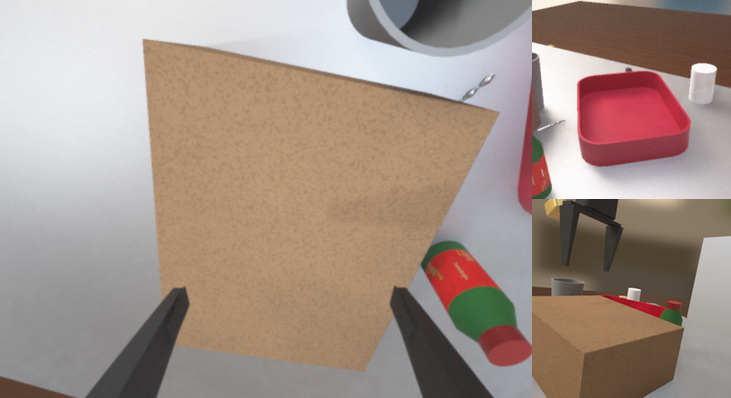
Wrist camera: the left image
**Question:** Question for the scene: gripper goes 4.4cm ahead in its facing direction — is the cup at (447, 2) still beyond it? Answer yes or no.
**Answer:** yes

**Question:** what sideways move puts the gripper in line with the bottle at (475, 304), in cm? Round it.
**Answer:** 15cm right

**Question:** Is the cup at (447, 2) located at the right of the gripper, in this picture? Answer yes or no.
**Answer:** yes

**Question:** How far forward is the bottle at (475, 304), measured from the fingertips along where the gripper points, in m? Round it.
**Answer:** about 0.07m

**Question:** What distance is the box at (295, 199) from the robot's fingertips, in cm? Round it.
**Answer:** about 7cm

